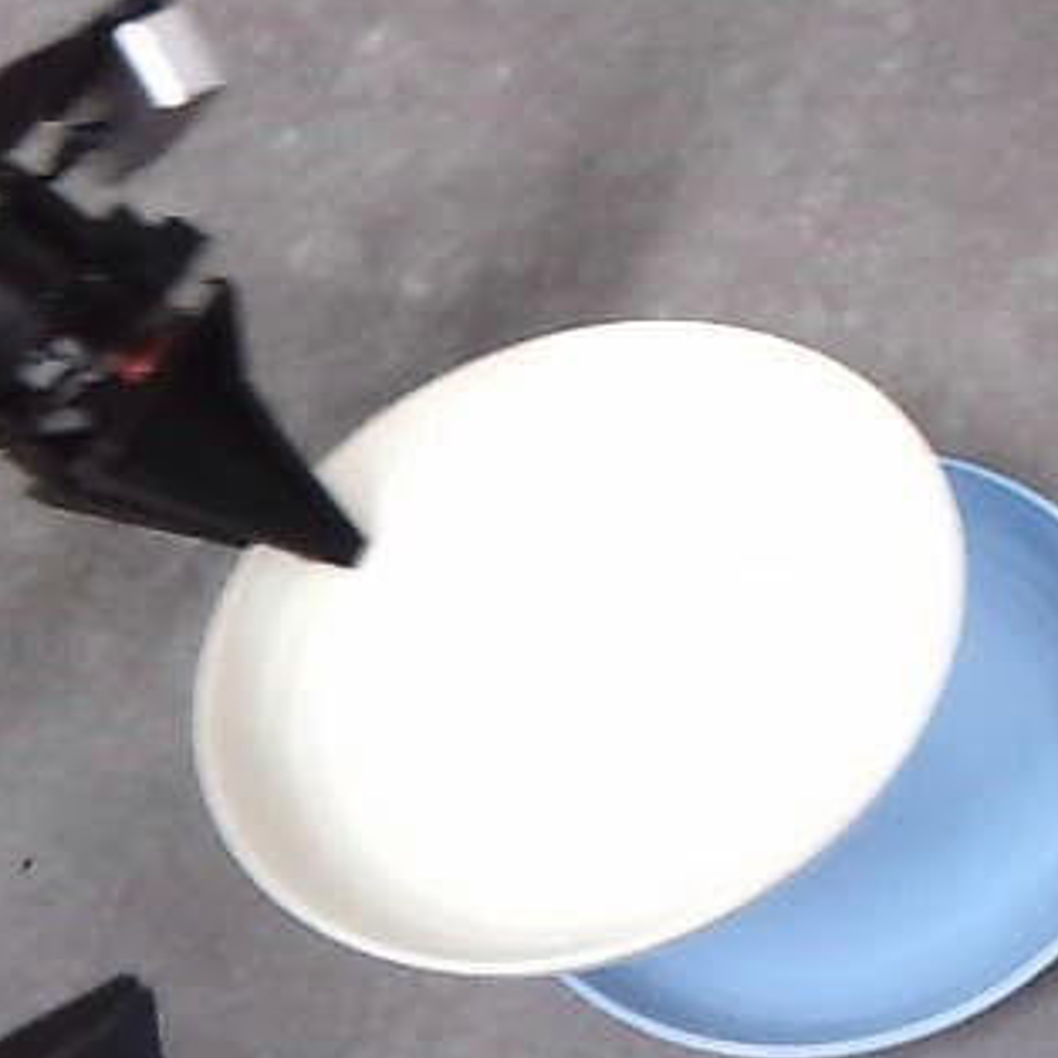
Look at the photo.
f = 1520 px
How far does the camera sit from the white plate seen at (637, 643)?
15.5 in

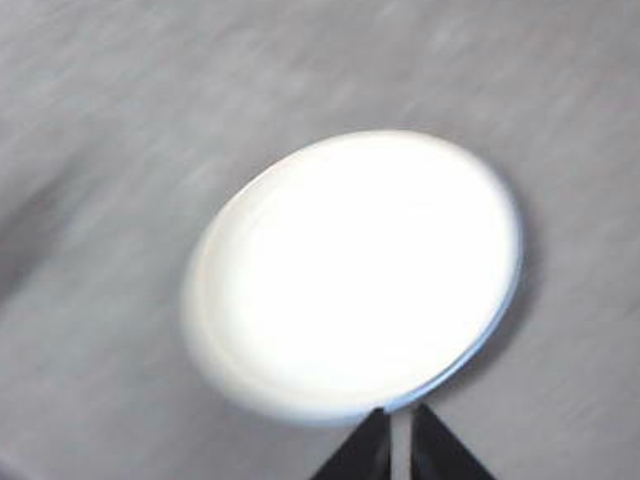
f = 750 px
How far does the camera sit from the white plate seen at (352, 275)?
19.2 in

